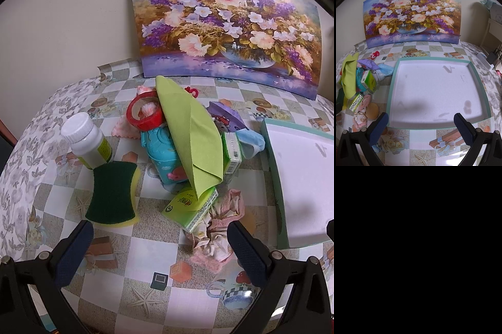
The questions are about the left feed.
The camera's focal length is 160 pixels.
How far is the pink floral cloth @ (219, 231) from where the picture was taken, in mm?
About 171 mm.

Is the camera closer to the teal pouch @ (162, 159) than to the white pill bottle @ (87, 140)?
Yes.

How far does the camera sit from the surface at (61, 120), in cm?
About 38.6 cm.

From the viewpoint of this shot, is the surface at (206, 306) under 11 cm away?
No.

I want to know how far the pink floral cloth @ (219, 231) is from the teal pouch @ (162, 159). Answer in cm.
About 10.8 cm.

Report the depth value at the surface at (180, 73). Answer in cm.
About 40.0 cm.

